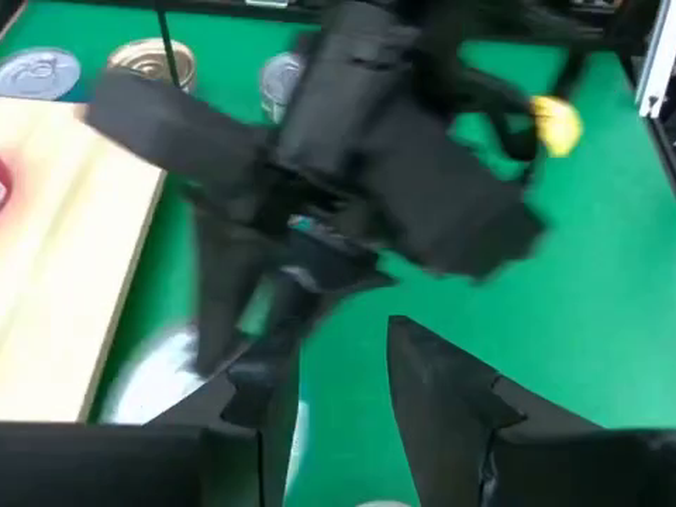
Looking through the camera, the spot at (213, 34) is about 52 cm away.
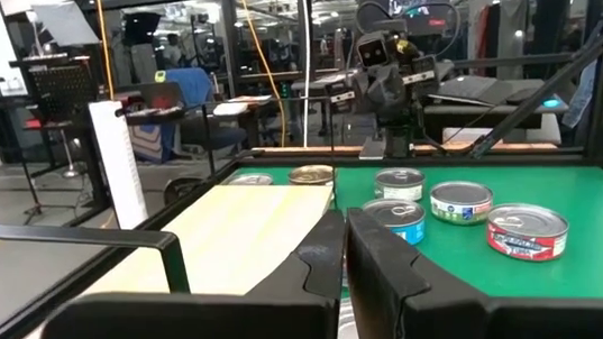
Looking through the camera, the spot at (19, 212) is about 280 cm away.
